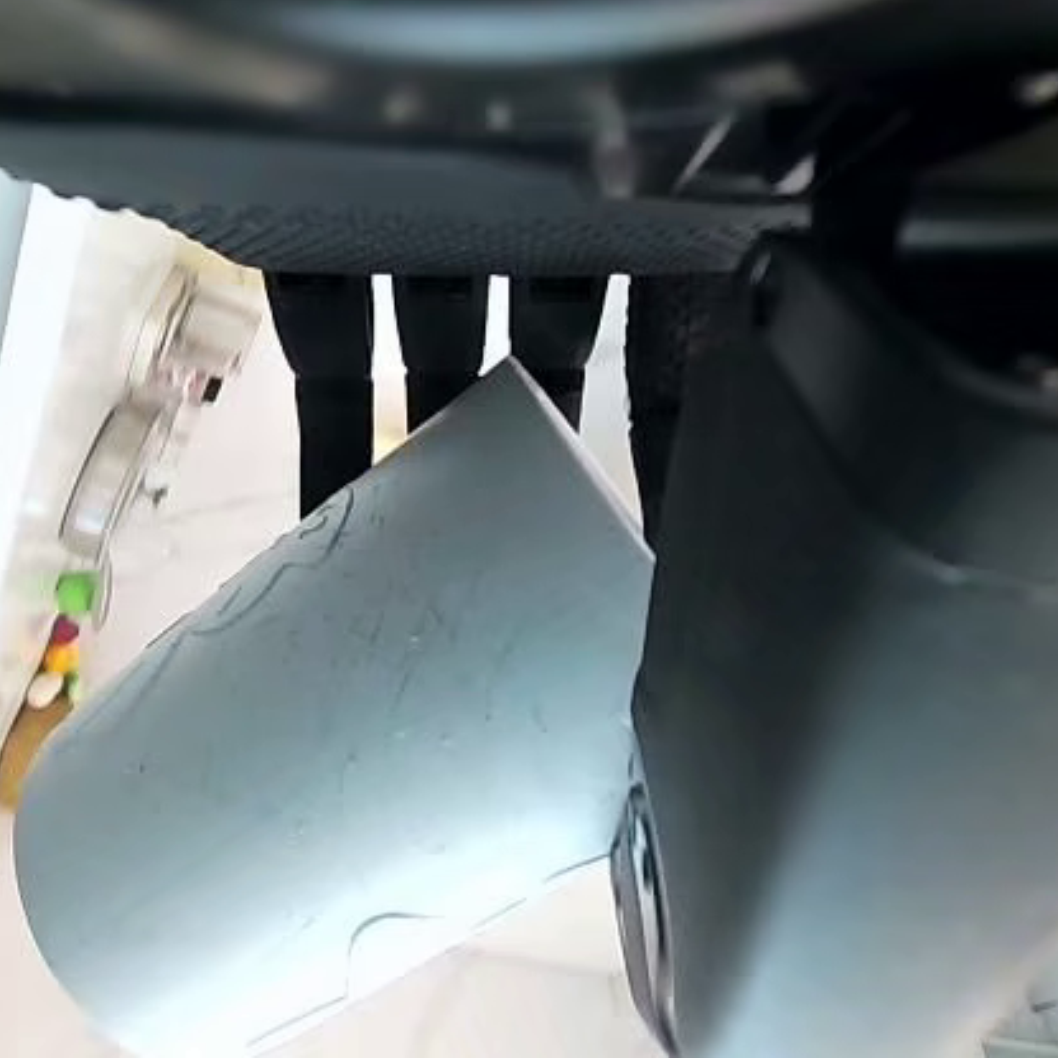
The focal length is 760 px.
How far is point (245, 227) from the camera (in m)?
0.069
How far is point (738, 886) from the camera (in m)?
0.058
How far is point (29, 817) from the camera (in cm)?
10.5
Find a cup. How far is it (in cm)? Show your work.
Pixel: (370, 776)
Opposite edges: (221, 587), (486, 919)
Size in the image = √((486 − 221)² + (919 − 587)²) = 425 px
Actual size ≈ 5.4 cm
Distance from the camera = focal length × actual size / size in the image = 760 × 5.4 / 425 = 9.7 cm
